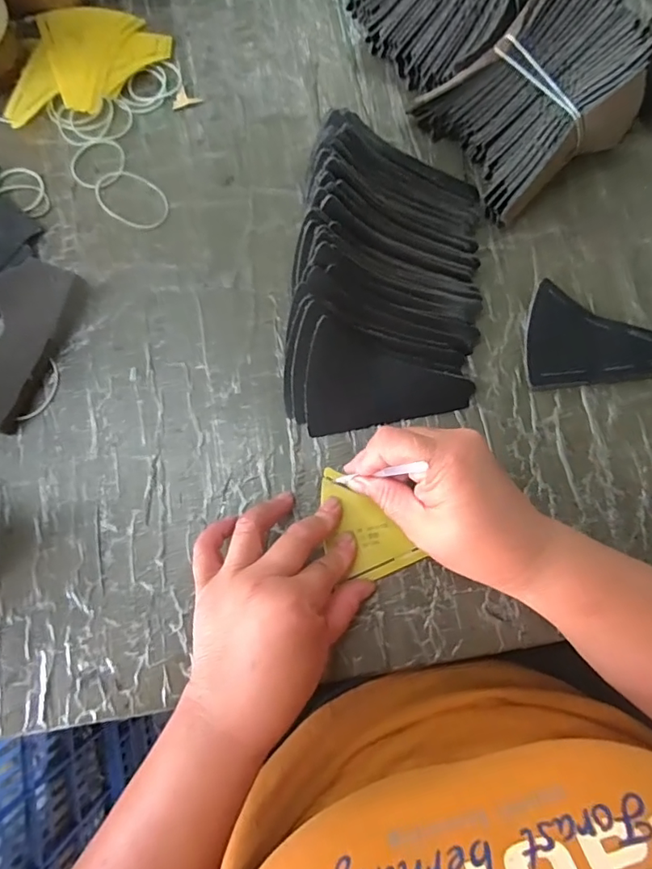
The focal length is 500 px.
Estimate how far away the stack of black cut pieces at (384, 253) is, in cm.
37.0
